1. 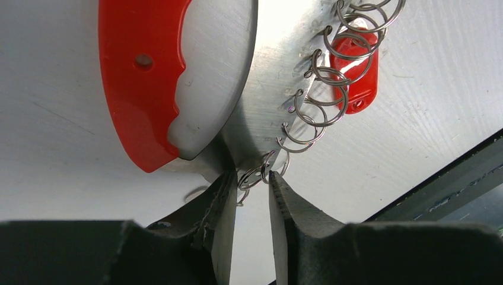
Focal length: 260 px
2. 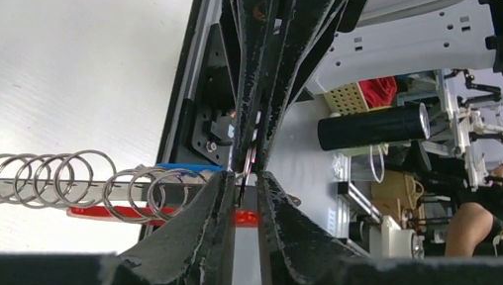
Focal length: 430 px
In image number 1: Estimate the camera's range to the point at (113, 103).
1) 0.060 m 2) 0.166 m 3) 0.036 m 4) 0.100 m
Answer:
4
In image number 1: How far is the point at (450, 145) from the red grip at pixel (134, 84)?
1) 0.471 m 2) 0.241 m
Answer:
2
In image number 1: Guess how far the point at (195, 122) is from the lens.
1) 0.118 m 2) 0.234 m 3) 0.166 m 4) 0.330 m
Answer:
1
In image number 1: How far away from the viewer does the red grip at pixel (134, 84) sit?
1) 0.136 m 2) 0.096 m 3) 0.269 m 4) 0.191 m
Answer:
2
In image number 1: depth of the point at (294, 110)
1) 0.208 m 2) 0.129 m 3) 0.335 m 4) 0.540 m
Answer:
2
